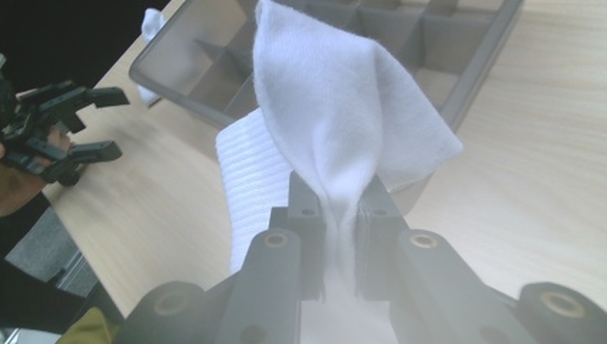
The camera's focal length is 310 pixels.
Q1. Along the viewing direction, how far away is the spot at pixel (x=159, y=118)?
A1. 39.5 cm or so.

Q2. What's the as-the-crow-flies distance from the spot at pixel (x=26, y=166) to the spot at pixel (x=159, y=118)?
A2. It's about 14.3 cm.

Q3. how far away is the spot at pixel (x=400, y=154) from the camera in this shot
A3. 10.0 cm, roughly.

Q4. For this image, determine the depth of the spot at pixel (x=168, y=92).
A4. 26.8 cm or so.

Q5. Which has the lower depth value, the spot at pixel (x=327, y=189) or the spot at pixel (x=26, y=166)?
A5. The spot at pixel (x=327, y=189), I think.

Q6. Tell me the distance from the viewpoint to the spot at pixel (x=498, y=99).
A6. Looks like 24.0 cm.

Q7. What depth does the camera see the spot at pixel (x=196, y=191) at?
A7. About 31.6 cm from the camera.

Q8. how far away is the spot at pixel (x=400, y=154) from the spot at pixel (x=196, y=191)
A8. Approximately 25.8 cm.

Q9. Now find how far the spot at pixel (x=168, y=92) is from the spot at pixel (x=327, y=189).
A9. 23.1 cm or so.

